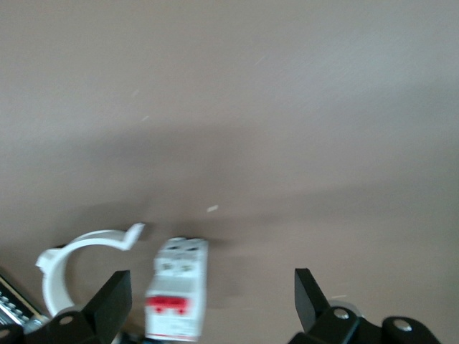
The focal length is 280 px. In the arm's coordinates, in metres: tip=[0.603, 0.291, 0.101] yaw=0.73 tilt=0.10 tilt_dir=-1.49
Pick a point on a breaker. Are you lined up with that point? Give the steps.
Breaker: at (176, 293)
Going straight down, the gripper lands at: (225, 215)
Gap right in the picture: about -0.038 m
Gap up in the picture: about -0.048 m
Picture right, in the arm's axes = (cos(yaw), sin(yaw)) = (cos(0.73), sin(0.73)) = (0.745, 0.667)
Picture up, in the arm's axes = (-sin(yaw), cos(yaw)) = (-0.667, 0.745)
Move = gap right * picture right + gap up * picture up = -0.038 * (0.745, 0.667) + (-0.048) * (-0.667, 0.745) = (0.004, -0.061) m
New position = tip + move = (0.603, 0.291) + (0.004, -0.061) = (0.607, 0.230) m
Length of the move = sqrt(0.004^2 + (-0.061)^2) = 0.061 m
Lined up (within 0.02 m)? 0.061 >= 0.02, so no
